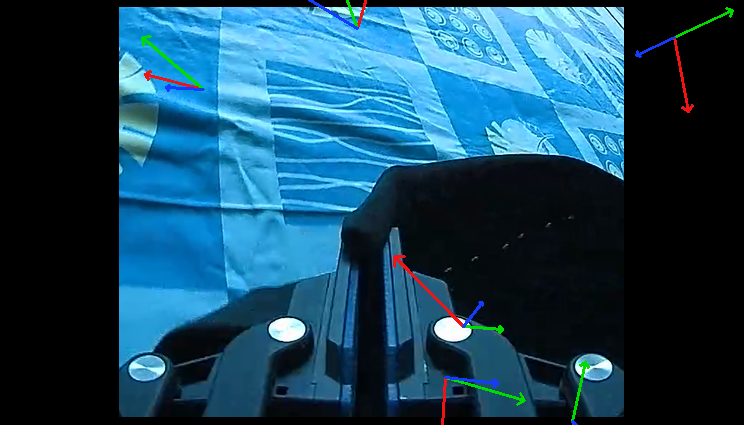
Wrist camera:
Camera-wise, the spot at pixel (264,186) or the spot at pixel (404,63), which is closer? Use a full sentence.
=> Between the spot at pixel (264,186) and the spot at pixel (404,63), the lens is nearest to the spot at pixel (264,186).
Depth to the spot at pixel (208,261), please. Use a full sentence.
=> The distance from the camera to the spot at pixel (208,261) is 9.6 in.
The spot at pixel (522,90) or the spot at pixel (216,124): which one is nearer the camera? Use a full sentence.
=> Looking at the spot at pixel (522,90) and the spot at pixel (216,124), what sits nearer the lens is the spot at pixel (216,124).
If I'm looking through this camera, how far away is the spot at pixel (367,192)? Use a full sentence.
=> The range from the camera to the spot at pixel (367,192) is 12.9 in.
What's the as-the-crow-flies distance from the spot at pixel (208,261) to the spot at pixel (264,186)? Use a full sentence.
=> The distance from the spot at pixel (208,261) to the spot at pixel (264,186) is 2.7 in.
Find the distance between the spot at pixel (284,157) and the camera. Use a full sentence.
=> The distance between the lens and the spot at pixel (284,157) is 12.1 in.
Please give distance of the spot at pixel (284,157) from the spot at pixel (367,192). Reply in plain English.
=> Straight-line distance, the spot at pixel (284,157) to the spot at pixel (367,192): 2.6 in.
